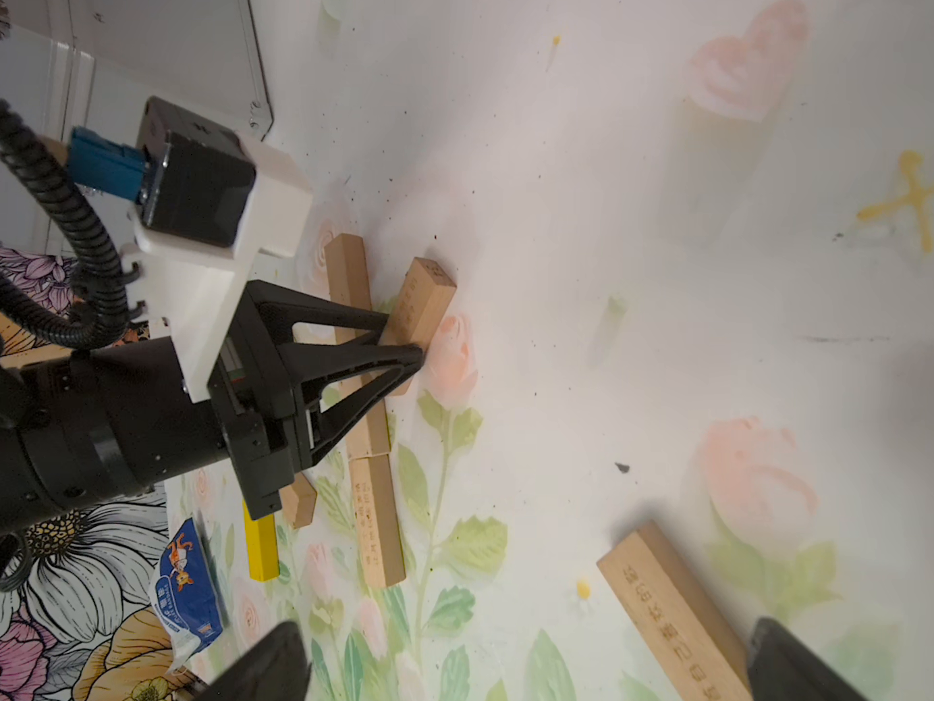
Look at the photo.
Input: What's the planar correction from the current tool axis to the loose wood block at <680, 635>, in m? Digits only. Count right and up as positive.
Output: 0.054, -0.060
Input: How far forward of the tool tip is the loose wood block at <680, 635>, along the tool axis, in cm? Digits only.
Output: 4.4
